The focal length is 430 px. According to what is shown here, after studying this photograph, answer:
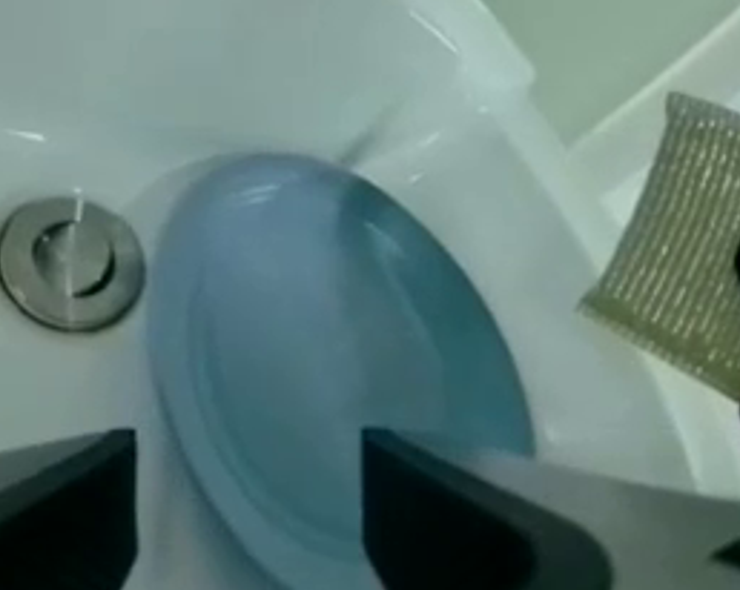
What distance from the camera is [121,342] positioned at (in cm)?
15.7

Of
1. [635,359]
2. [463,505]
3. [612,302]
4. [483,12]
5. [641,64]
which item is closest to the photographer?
[463,505]

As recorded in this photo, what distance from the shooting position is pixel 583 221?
1.251 feet

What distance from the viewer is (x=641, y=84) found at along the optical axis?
3.463 feet

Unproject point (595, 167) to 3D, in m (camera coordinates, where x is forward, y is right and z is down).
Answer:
(1.188, 0.654, -0.341)

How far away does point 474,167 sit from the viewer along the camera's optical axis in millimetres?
344

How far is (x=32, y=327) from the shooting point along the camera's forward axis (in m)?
0.130

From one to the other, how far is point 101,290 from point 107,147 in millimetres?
73

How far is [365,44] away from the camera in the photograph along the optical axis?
22.7 cm

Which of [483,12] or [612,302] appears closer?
[612,302]

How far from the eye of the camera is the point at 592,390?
30.5 cm

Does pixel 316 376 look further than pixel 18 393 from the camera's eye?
Yes

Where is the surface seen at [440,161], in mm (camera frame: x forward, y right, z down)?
(348, 60, -107)

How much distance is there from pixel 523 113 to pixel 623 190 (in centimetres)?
86.3

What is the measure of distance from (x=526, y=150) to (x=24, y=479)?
397mm

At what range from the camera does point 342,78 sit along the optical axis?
0.237 m

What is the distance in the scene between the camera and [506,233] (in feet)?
1.095

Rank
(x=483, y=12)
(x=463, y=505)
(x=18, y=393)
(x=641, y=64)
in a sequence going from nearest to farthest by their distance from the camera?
(x=463, y=505) < (x=18, y=393) < (x=483, y=12) < (x=641, y=64)

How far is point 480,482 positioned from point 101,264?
16.0cm

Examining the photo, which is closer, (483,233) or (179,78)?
(179,78)

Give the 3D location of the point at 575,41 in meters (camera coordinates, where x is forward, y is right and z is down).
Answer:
(0.723, 0.406, -0.454)

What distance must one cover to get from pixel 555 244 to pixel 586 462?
0.509ft

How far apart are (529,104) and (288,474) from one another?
1.739 ft
